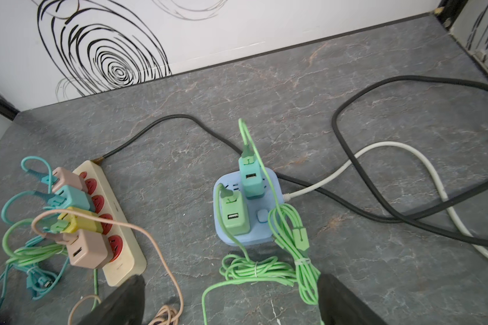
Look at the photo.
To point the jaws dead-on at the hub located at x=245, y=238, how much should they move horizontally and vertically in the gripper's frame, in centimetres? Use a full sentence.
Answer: The sideways and vertical offset from the gripper's axis to the hub located at x=245, y=238 is 2 cm right and 9 cm down.
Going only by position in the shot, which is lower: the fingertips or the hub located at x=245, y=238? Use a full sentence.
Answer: In the shot, the fingertips appear lower than the hub located at x=245, y=238.
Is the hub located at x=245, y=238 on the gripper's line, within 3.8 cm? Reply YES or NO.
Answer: NO
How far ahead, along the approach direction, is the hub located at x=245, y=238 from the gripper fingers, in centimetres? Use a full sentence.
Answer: The gripper's remaining advance to be level with the hub located at x=245, y=238 is 13 cm.
